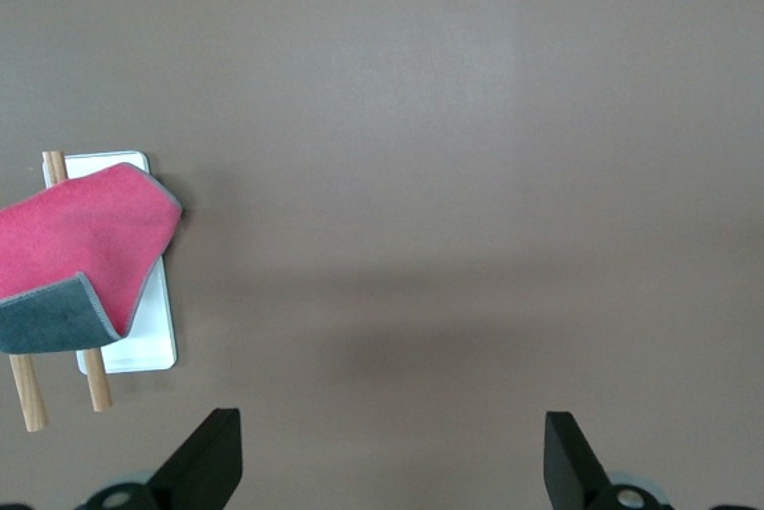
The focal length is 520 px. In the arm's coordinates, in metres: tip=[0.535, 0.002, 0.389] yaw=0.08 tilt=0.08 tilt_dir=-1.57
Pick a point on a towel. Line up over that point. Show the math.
Towel: at (84, 243)
Spot straight below the gripper: (421, 225)
Gap right in the picture ≈ -0.300 m
Gap up in the picture ≈ 0.005 m, ignoring height (the point only appears below the landing spot because of the viewpoint)
Picture right, in the arm's axes = (cos(yaw), sin(yaw)) = (cos(0.08), sin(0.08)) = (0.997, 0.080)
Picture up, in the arm's axes = (-sin(yaw), cos(yaw)) = (-0.080, 0.997)
Move = gap right × picture right + gap up × picture up = -0.300 × (0.997, 0.080) + 0.005 × (-0.080, 0.997) = (-0.299, -0.019) m
Target = tip + move = (0.535, 0.002) + (-0.299, -0.019) = (0.236, -0.017) m
Distance to move = √((-0.299)² + (-0.019)²) = 0.300 m
Lined up before moving (within 0.02 m)? 0.300 ≥ 0.02, so no
